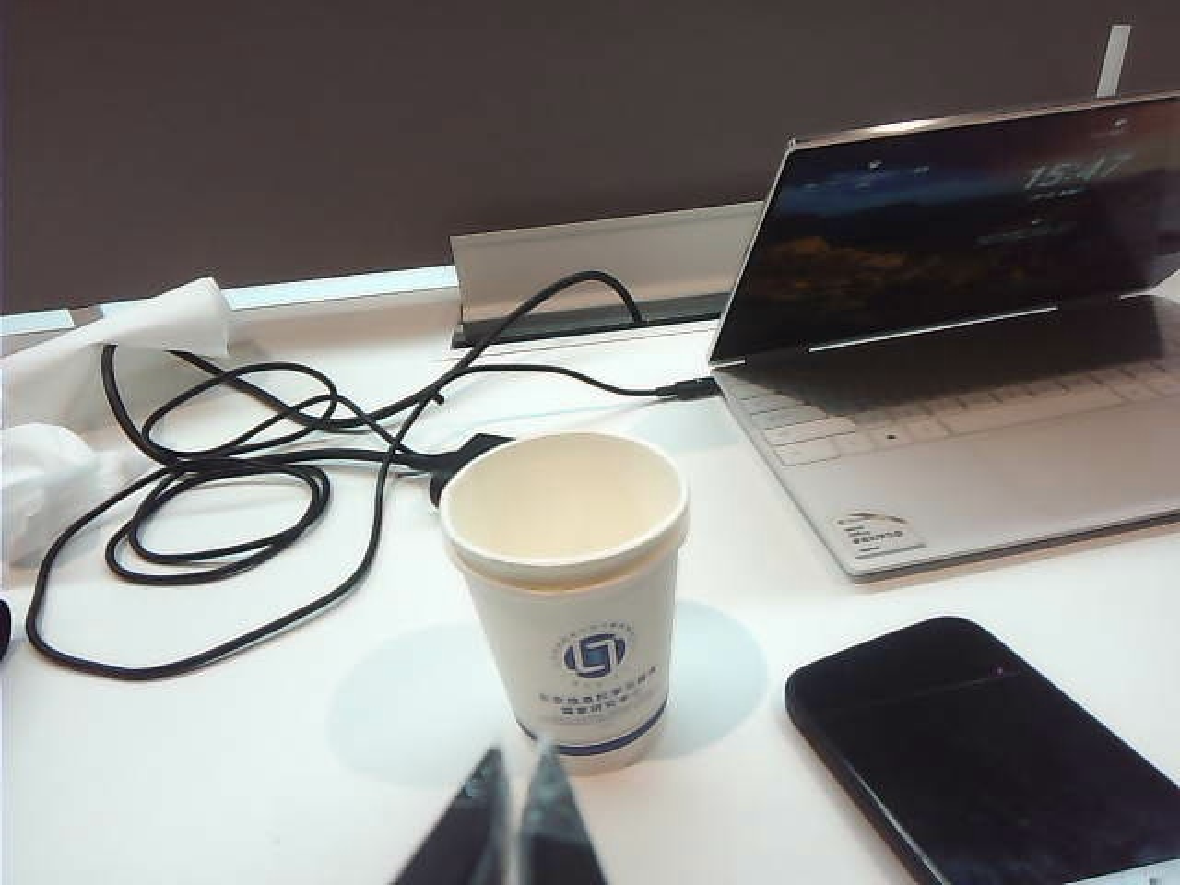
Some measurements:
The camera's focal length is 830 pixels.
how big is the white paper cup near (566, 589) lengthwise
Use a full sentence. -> End to end, the white paper cup near (566, 589) spans about 9.8 centimetres.
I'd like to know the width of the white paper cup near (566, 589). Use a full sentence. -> The white paper cup near (566, 589) is roughly 6.3 centimetres across.
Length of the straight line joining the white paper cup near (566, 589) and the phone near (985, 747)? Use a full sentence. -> The 3D distance between the white paper cup near (566, 589) and the phone near (985, 747) comes to 14.1 centimetres.
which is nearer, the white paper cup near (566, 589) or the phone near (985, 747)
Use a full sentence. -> When the white paper cup near (566, 589) and the phone near (985, 747) are compared by distance to the camera, the closer is the white paper cup.
